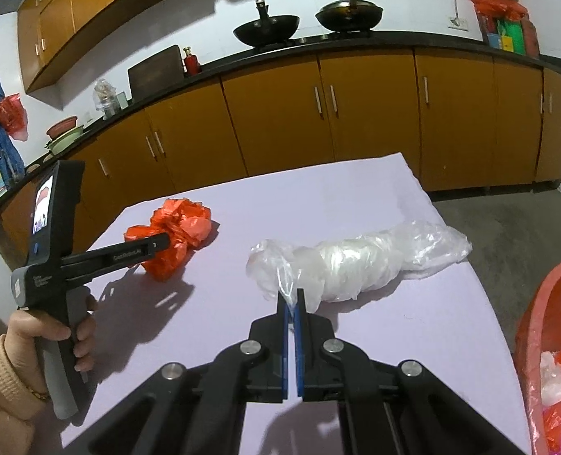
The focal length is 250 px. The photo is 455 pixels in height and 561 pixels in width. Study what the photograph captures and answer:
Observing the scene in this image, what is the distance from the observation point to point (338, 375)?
0.224 ft

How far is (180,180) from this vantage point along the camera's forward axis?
111.0cm

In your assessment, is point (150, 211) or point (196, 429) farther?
point (150, 211)

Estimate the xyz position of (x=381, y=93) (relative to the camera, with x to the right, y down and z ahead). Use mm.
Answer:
(376, -514, 800)

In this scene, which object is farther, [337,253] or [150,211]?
[150,211]

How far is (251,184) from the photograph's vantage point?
41.8 cm

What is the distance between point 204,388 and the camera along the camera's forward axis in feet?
0.192

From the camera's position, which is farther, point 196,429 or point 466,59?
point 466,59

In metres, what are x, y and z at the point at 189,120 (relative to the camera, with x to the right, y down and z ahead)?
(-0.382, -0.451, 0.939)

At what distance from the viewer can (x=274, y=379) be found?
0.222 feet

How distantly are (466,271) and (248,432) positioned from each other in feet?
0.651

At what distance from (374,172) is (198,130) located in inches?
33.59

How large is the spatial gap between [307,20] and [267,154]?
878 mm

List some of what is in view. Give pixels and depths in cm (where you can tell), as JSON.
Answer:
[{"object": "red bin", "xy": [558, 336]}, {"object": "pale cloth-covered table", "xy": [393, 336], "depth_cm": 15.0}, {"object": "clear bag", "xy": [356, 259]}]

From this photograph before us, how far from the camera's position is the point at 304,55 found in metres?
0.756

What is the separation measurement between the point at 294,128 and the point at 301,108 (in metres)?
0.086

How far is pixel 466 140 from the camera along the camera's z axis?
832mm

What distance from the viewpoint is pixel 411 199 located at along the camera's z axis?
0.857 feet
